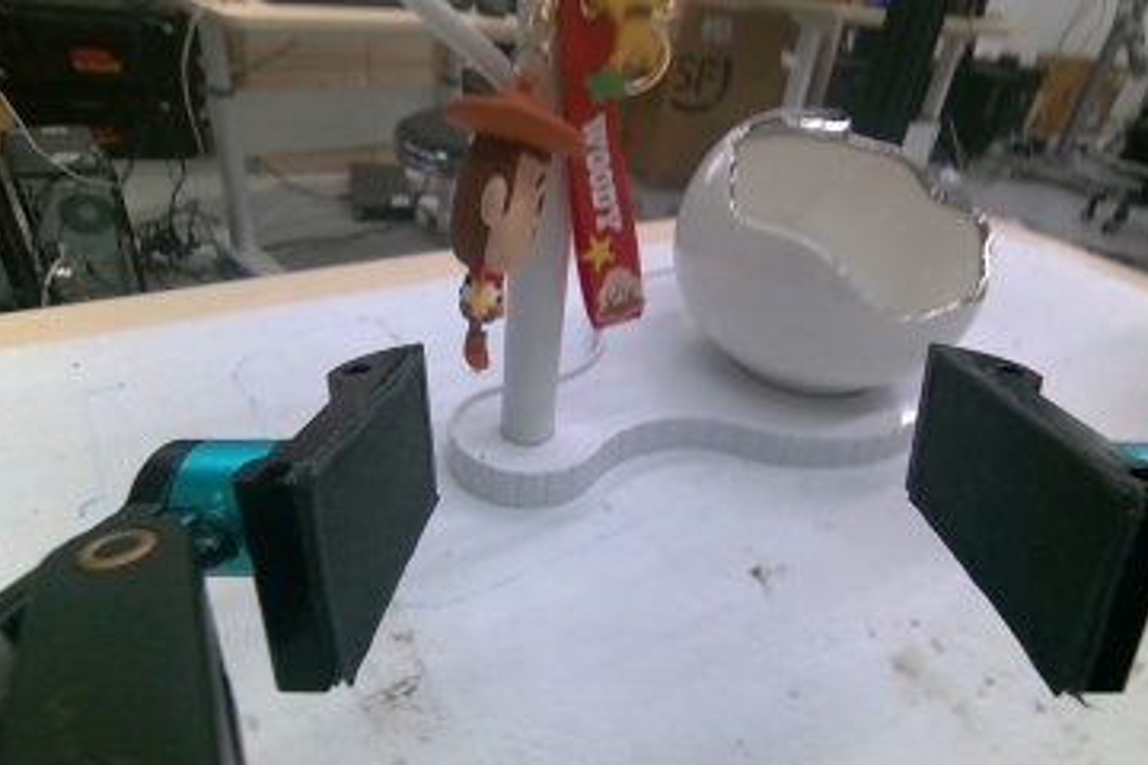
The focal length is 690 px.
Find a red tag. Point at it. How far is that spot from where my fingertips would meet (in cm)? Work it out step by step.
Where the fingertips would meet: pixel (675, 421), depth ≈ 11.2 cm
Red tag: pixel (591, 81), depth ≈ 18.7 cm
Ahead = object depth − fingertip depth = 18.7 − 11.2 = 7.5 cm
Right of the fingertips ≈ -1.6 cm
Down from the fingertips ≈ -8.8 cm
Total distance = √(ahead² + right² + down²) = √(7.5² + (-1.6)² + (-8.8)²) = 11.7 cm
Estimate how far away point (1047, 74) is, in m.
3.771
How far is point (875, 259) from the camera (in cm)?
34.6
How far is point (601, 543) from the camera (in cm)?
23.1
